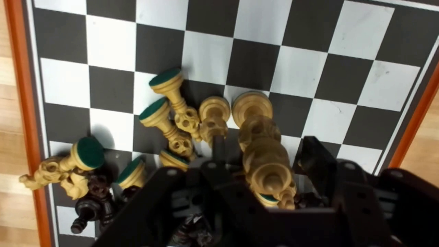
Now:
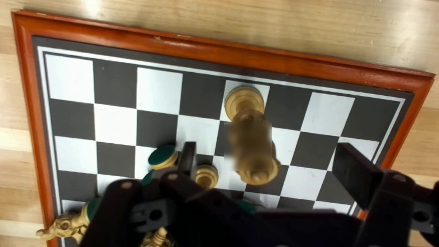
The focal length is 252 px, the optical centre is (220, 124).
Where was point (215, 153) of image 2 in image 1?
[227, 82]
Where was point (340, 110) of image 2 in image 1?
[376, 24]
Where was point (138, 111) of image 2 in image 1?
[138, 25]
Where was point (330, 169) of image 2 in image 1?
[360, 104]
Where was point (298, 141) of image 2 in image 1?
[325, 66]
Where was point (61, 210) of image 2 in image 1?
[49, 153]
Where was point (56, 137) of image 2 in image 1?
[42, 59]
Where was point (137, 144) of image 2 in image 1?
[136, 69]
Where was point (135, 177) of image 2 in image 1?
[134, 111]
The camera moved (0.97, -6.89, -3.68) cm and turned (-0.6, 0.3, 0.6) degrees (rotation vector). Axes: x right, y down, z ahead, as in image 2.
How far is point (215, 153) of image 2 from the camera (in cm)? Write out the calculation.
Same point in image 1: (227, 82)
Lens distortion: small
With the camera's turn undone = (227, 82) rotated by (0.6, -0.3, -0.6) degrees = (225, 79)
Disparity in y = 79 - 153 = -74 px
Pixels from centre = 79 - 124 = -45 px
Depth = (focal length × move down - pixels from centre × move ahead) / disparity = (252 × (-6.89) - (-45) × (-3.68)) / (-74) = (-1736.28 - 165.6) / (-74) = -1901.88 / (-74) = 25.7 cm
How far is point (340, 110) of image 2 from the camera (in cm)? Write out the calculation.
Same point in image 1: (376, 24)
Lens distortion: small
With the camera's turn undone = (376, 24) rotated by (0.6, -0.3, -0.6) degrees = (374, 20)
Disparity in y = 20 - 110 = -90 px
Pixels from centre = 20 - 124 = -104 px
Depth = (focal length × move down - pixels from centre × move ahead) / disparity = (252 × (-6.89) - (-104) × (-3.68)) / (-90) = (-1736.28 - 382.72) / (-90) = -2119 / (-90) = 23.5 cm
